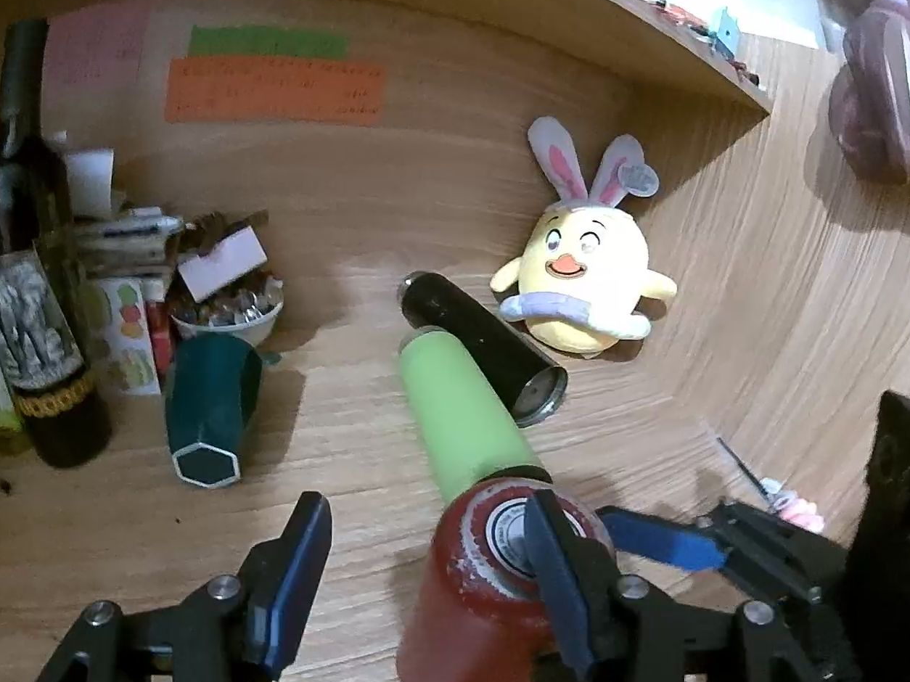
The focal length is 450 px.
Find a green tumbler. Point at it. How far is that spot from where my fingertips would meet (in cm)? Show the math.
Where the fingertips would meet: at (427, 505), depth ≈ 13.1 cm
Green tumbler: at (471, 435), depth ≈ 27.5 cm
Ahead = object depth − fingertip depth = 27.5 − 13.1 = 14.4 cm
Right of the fingertips ≈ 2.7 cm
Down from the fingertips ≈ -0.6 cm
Total distance = √(ahead² + right² + down²) = √(14.4² + 2.7² + (-0.6)²) = 14.7 cm
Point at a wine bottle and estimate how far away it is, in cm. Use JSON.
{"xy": [72, 435], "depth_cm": 23.6}
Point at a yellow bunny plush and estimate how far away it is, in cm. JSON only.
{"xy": [580, 275], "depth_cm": 45.0}
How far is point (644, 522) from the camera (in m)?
0.160
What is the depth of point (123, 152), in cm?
29.6
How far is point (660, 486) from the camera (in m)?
0.353
